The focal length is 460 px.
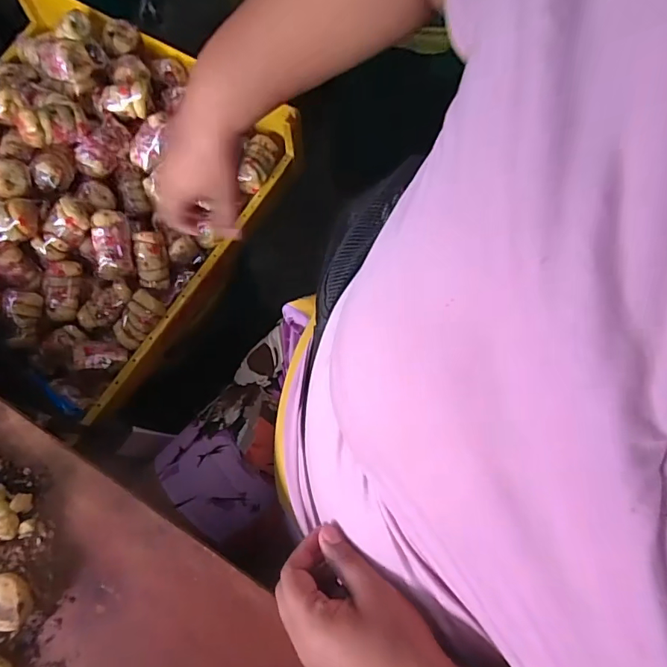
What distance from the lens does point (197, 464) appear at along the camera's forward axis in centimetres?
47.6

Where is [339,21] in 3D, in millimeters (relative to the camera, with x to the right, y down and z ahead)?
(0, -214, 362)

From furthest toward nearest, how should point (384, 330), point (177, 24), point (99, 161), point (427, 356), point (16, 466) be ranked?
point (177, 24) > point (99, 161) > point (16, 466) > point (384, 330) > point (427, 356)

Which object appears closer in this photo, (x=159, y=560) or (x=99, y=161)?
(x=159, y=560)

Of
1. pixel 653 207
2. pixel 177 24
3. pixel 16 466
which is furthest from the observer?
pixel 177 24

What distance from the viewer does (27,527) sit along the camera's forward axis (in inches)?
13.42

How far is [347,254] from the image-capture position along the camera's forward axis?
43.4 centimetres

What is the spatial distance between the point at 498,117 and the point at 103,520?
0.382m

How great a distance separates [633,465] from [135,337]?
527 mm

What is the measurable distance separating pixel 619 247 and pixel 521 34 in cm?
7.5

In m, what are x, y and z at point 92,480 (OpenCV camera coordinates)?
(-0.209, 0.128, 0.369)

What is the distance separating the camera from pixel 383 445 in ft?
0.787

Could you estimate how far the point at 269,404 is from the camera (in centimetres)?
48.1

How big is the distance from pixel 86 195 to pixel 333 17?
363 mm

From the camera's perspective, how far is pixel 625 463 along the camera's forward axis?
0.157 m

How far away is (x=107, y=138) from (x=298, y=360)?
0.383 metres

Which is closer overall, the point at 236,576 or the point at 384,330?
the point at 384,330

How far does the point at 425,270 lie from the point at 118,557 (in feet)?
1.076

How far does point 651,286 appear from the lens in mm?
150

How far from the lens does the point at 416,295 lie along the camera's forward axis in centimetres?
21.4

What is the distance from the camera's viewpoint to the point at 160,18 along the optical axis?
1.674 meters

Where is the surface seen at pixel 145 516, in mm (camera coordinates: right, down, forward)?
(-159, 155, 359)

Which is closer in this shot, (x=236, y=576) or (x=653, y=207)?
(x=653, y=207)
